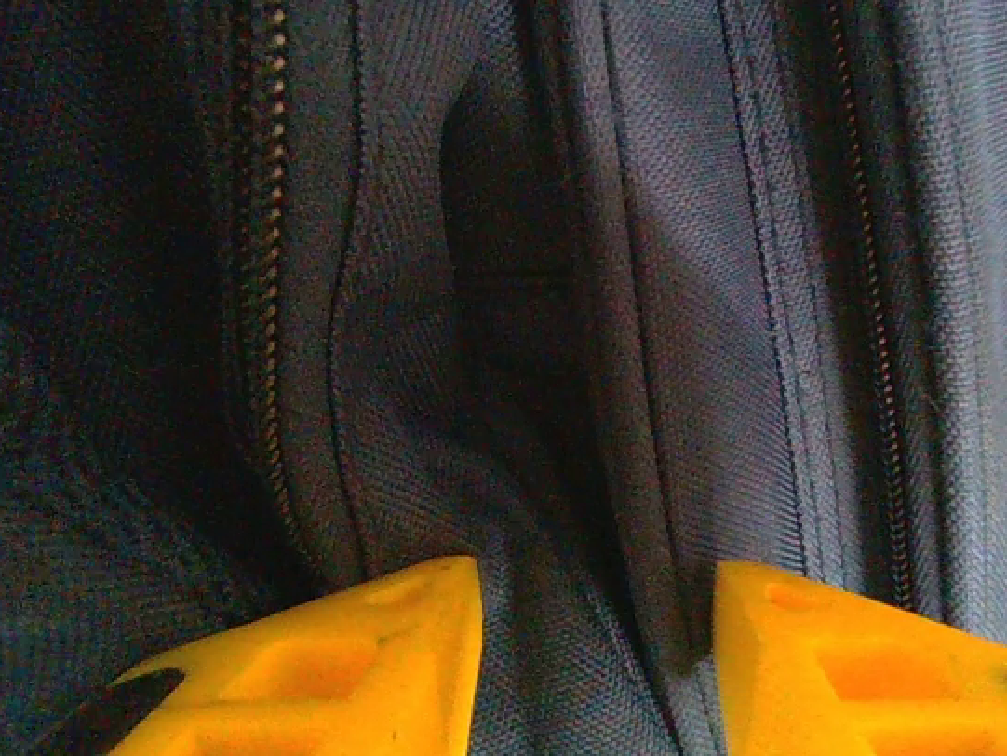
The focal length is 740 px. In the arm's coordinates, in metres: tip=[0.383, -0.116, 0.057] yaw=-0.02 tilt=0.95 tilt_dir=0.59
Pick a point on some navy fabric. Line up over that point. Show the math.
Navy fabric: at (587, 434)
Where the gripper would land: (593, 596)
Offset right in the picture ~ -0.001 m
Offset up in the picture ~ 0.020 m
Picture right, in the arm's axes = (cos(yaw), sin(yaw)) = (cos(-0.02), sin(-0.02)) = (1.000, -0.020)
Picture up, in the arm's axes = (-sin(yaw), cos(yaw)) = (0.020, 1.000)
Move = offset right * picture right + offset up * picture up = -0.001 * (1.000, -0.020) + 0.020 * (0.020, 1.000) = (-0.001, 0.020) m
Goal = tip + move = (0.383, -0.116) + (-0.001, 0.020) = (0.382, -0.096) m
Distance to move = sqrt((-0.001)**2 + 0.020**2) = 0.02002 m
Lined up to begin with (within 0.02 m)? 0.02002 >= 0.02, so no
